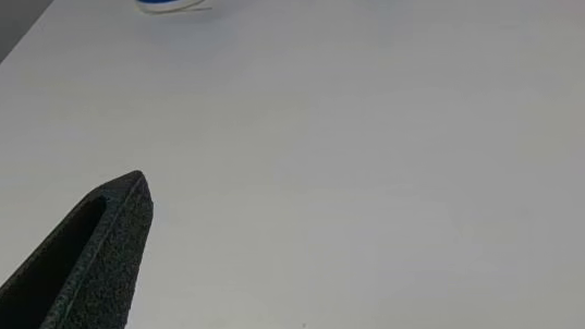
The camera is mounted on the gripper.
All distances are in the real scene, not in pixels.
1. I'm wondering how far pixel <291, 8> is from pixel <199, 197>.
20.6 centimeters.
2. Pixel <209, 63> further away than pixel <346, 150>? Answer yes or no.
Yes.
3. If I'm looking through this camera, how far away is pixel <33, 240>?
35.4 centimeters.
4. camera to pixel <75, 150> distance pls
41.1 centimeters.
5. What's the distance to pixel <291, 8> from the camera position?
51.0 centimeters.
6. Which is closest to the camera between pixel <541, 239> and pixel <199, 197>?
Pixel <541, 239>.
